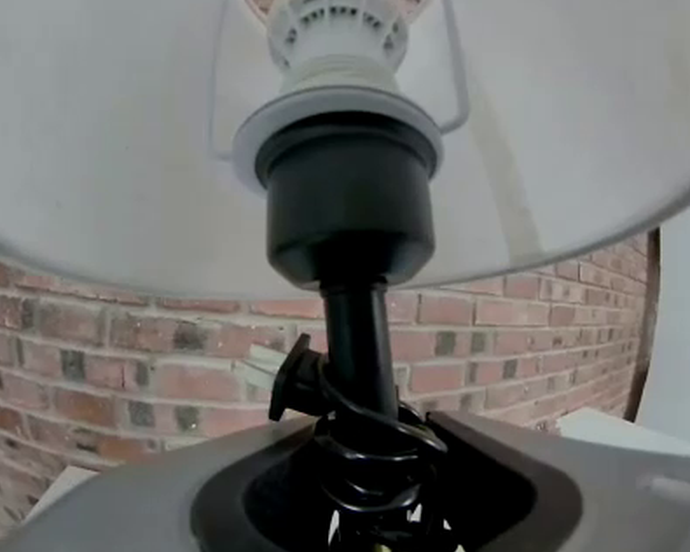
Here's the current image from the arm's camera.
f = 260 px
Input: At what distance from the camera does the point at [172, 434] appear?
Output: around 30.3 cm
Input: Next: the point at [219, 311] or the thin stem at pixel [355, 343], which is closer to the camera?
Output: the thin stem at pixel [355, 343]
Input: Which has the larger distance to the camera, the point at [269, 463] or the point at [350, 350]?
Output: the point at [350, 350]
Input: From where this photo was taken, how far away is the point at [537, 271]?
Output: around 47.1 cm
Input: how far away is the point at [549, 362] from the camera in this shot
Output: around 49.5 cm
Input: Tell me the distance from the viewpoint to the point at [212, 381].
Output: around 32.0 cm
